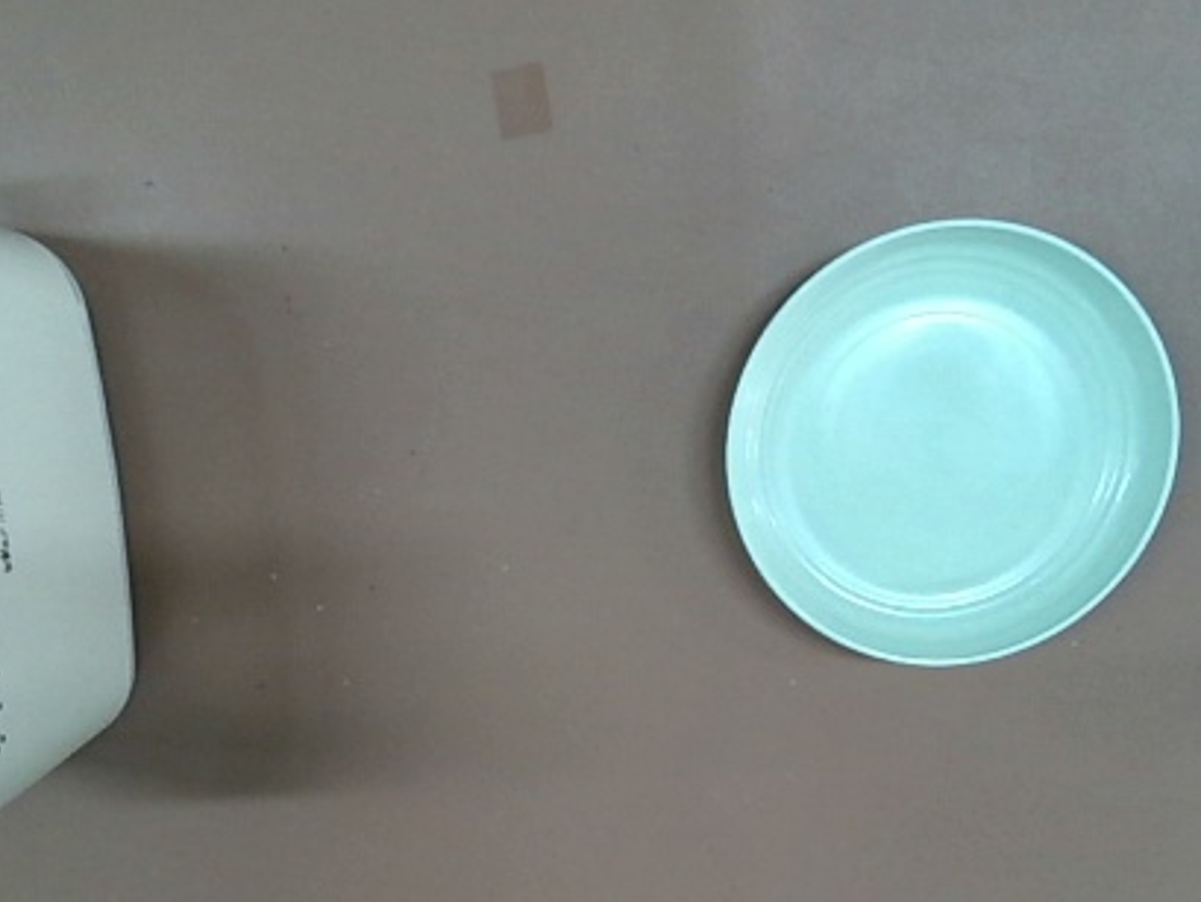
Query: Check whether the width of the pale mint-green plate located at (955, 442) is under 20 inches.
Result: yes
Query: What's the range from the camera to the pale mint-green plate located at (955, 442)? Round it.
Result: 52 centimeters
